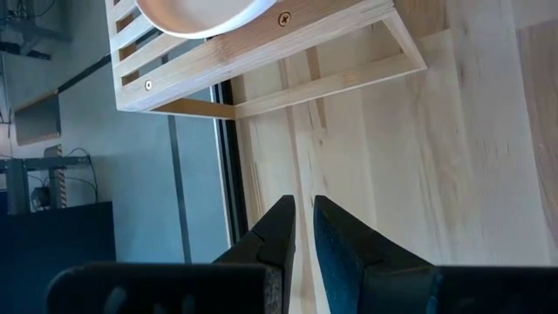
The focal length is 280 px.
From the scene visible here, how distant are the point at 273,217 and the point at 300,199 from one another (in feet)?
0.905

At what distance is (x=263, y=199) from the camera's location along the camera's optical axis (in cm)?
38.7

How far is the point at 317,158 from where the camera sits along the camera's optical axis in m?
0.339

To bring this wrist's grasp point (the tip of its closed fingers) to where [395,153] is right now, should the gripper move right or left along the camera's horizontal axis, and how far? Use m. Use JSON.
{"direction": "right", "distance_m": 0.107}

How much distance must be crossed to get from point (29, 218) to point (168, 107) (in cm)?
243.3

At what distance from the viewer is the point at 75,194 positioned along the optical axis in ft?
8.963

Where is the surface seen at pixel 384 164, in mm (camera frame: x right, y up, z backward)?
(109, -5, -297)

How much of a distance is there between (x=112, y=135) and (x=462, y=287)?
2781 mm

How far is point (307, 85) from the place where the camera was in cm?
33.6

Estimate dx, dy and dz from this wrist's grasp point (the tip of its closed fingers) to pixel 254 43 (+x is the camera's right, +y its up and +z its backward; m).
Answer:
(-0.027, 0.091, -0.064)

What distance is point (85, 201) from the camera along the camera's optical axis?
2658 mm

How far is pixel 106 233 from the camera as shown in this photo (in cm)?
237.8

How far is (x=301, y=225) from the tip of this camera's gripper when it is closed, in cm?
25.5

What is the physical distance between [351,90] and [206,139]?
1.513 metres

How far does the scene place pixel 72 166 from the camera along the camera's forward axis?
2688mm

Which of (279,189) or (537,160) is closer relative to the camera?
(537,160)

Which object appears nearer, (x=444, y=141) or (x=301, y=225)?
(x=444, y=141)

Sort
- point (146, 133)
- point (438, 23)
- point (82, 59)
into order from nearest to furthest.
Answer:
1. point (438, 23)
2. point (146, 133)
3. point (82, 59)

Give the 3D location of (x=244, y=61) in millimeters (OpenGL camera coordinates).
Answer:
(-24, 66, -190)

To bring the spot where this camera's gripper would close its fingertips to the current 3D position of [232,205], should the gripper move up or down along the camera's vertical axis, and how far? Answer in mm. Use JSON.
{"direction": "down", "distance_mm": 46}

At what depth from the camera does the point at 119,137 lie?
92.01 inches

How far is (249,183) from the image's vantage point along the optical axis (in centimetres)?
40.0

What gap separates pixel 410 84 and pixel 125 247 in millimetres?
2622

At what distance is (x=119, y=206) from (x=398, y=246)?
270.5cm

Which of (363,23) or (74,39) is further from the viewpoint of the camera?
(74,39)

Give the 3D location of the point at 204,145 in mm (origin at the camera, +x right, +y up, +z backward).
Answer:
(-470, 89, -1738)

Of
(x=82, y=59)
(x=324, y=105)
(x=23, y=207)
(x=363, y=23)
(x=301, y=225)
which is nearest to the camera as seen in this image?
(x=363, y=23)
